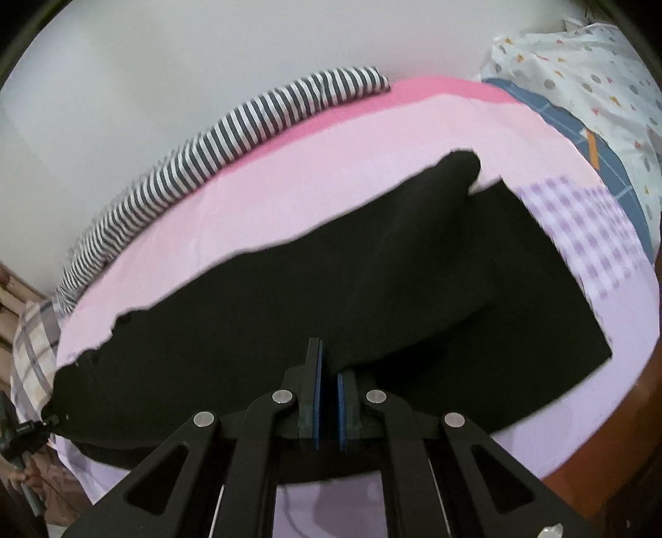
In terms of depth, which comes first from the camera: the surface at 531,238 or the surface at 288,223? the surface at 531,238
Guess how far the surface at 540,238 is from the lens. Round it. 16 centimetres
Say the depth of the surface at 476,198. Round it. 20 centimetres
